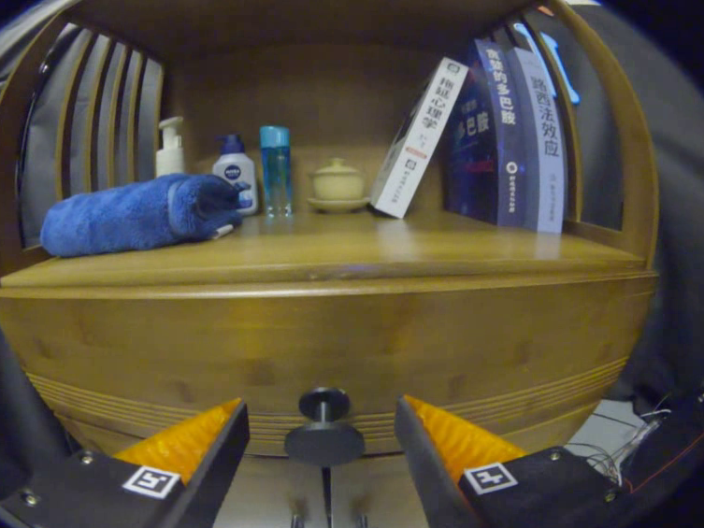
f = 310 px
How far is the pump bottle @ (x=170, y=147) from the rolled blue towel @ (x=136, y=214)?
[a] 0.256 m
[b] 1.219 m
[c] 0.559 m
a

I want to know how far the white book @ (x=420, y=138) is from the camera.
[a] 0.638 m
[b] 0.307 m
b

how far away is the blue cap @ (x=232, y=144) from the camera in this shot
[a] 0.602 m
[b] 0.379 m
b

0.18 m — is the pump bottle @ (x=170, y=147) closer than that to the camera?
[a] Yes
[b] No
b

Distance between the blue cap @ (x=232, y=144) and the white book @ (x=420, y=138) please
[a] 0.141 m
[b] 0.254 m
b

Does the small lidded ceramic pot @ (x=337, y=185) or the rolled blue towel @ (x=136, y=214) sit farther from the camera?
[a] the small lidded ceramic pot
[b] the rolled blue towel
a

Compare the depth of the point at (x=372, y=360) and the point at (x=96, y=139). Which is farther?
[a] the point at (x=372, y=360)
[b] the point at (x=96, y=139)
b

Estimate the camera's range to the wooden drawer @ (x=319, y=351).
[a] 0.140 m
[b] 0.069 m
a

